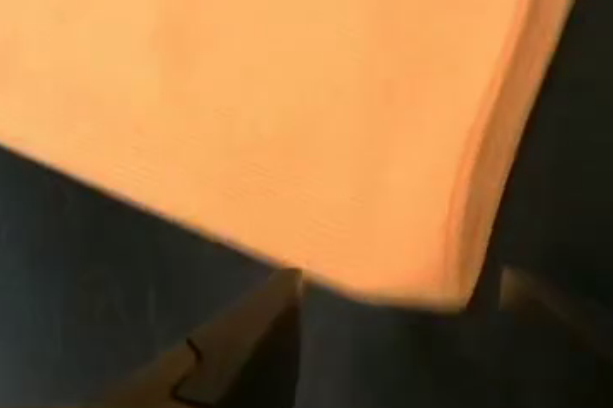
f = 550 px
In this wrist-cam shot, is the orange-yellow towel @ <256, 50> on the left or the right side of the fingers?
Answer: left
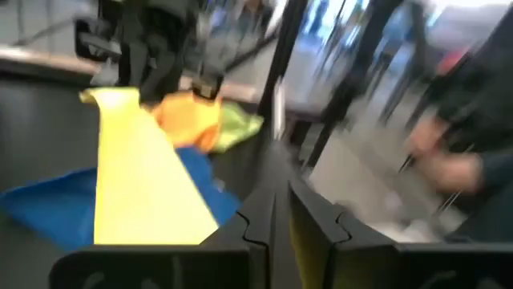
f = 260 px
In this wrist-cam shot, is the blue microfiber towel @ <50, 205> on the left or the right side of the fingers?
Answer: left
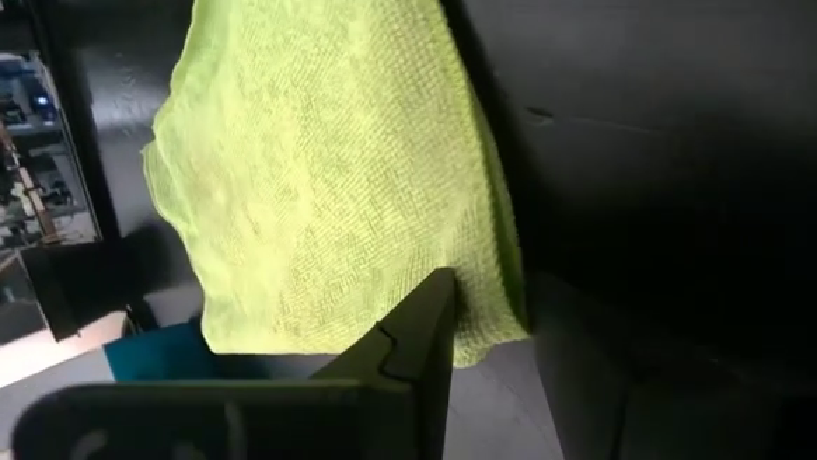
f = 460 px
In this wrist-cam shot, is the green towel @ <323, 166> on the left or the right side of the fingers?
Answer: left
